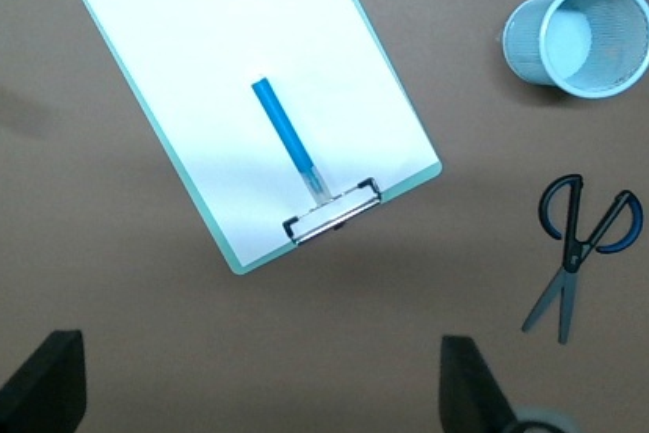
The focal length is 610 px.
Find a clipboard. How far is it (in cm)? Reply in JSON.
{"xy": [239, 0], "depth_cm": 55.3}
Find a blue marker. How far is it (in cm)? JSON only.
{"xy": [315, 185], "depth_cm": 56.5}
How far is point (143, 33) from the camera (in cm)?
55.8
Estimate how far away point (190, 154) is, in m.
0.568
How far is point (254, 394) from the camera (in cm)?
59.3
